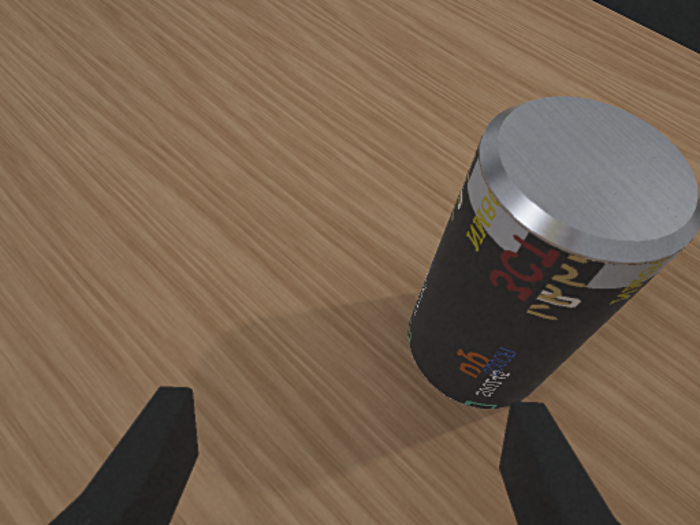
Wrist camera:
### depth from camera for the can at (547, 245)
~13.9 cm.

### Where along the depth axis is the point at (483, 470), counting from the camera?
~21.8 cm.

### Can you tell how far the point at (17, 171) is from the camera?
~28.5 cm.

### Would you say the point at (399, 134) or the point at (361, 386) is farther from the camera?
The point at (399, 134).

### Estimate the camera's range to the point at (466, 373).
~20.7 cm.

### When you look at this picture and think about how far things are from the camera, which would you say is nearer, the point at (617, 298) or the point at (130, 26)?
The point at (617, 298).

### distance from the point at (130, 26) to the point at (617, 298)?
~36.4 cm.

